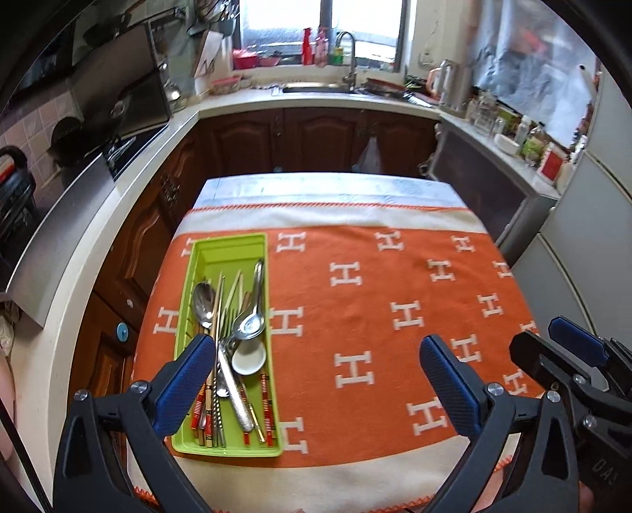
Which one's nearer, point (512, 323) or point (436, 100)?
point (512, 323)
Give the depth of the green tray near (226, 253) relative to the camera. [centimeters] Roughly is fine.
38 cm
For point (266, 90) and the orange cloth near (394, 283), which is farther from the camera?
point (266, 90)
